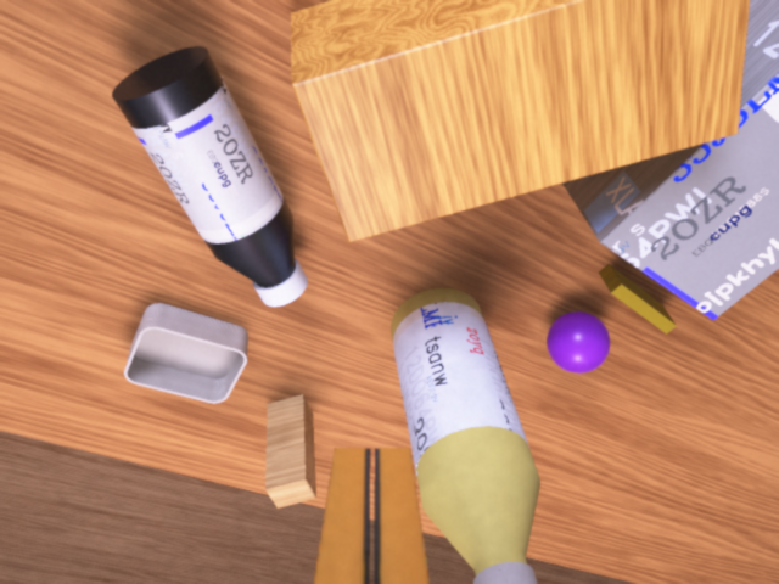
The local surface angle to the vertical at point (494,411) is 0°.
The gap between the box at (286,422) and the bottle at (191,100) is 5 in.
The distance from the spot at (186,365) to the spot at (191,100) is 9 in.
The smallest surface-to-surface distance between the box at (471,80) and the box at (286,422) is 8 in.
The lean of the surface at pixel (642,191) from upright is 0°.
